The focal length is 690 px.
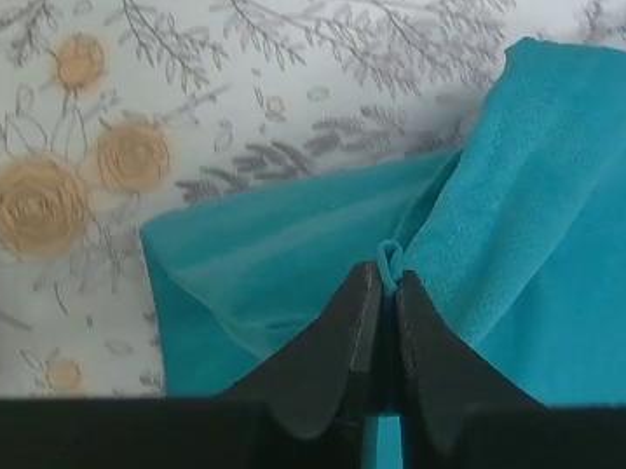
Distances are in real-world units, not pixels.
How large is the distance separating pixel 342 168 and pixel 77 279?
0.108 meters

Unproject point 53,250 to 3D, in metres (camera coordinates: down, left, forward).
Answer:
(0.006, 0.097, 0.269)

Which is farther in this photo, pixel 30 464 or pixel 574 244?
pixel 574 244

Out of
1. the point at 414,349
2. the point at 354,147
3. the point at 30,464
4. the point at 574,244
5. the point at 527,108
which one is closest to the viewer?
the point at 30,464

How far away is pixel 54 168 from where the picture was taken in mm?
265

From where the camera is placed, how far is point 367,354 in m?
0.096

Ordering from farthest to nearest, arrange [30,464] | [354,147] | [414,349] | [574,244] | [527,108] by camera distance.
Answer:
[354,147] > [574,244] > [527,108] > [414,349] > [30,464]

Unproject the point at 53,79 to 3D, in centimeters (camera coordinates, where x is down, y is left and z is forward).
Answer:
(-5.8, 9.5, 26.1)

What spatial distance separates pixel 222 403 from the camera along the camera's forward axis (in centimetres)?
3.5

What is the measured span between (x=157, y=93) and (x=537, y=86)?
0.474ft

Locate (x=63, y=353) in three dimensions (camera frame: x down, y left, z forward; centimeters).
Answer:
(4.5, 9.4, 27.3)

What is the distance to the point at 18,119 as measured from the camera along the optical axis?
264mm

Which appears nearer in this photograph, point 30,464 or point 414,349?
point 30,464

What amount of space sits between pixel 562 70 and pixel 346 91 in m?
0.094

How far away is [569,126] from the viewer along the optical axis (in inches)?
6.74

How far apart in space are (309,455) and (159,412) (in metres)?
0.013

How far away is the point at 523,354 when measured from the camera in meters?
0.236

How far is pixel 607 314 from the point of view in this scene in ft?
0.778

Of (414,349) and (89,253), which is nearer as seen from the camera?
(414,349)

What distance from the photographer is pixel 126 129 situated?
261 mm

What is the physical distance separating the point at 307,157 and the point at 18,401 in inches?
8.83

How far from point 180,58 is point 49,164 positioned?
6.3cm

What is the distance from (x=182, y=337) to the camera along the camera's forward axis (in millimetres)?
236
